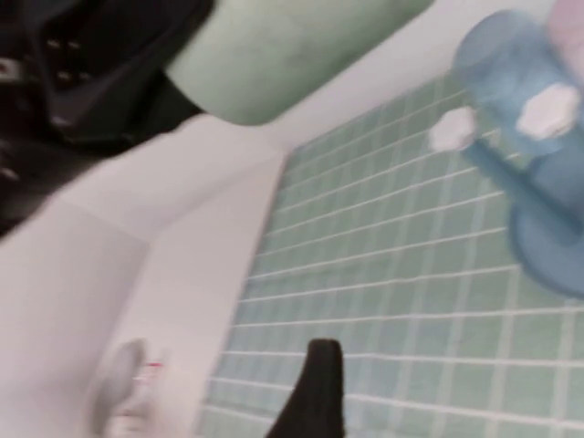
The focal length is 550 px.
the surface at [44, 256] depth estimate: 136.1cm
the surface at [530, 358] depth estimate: 39.5cm
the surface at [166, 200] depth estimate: 131.6cm
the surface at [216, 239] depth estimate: 101.9cm
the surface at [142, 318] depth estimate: 116.2cm
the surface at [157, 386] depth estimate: 93.7cm
